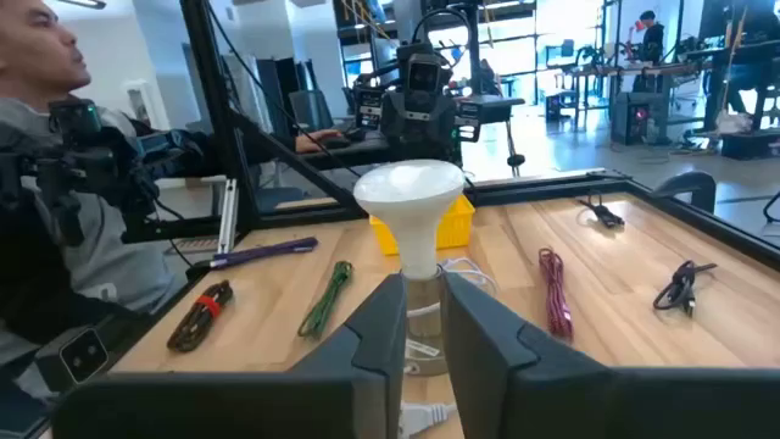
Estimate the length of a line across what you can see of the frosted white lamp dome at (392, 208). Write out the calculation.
Physical span: about 6.9 cm
Edges: (356, 198), (438, 223)
Span in pixels = sqrt((438 - 356)^2 + (223 - 198)^2) = 86 px
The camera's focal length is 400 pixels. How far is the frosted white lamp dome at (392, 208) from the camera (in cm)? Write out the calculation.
Depth = focal length * physical span / span in pixels = 400 * 6.9 / 86 = 32.1 cm
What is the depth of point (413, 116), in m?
0.532
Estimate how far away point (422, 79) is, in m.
0.531
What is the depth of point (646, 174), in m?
3.551
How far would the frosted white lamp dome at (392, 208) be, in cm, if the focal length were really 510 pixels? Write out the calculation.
Depth = focal length * physical span / span in pixels = 510 * 6.9 / 86 = 40.9 cm
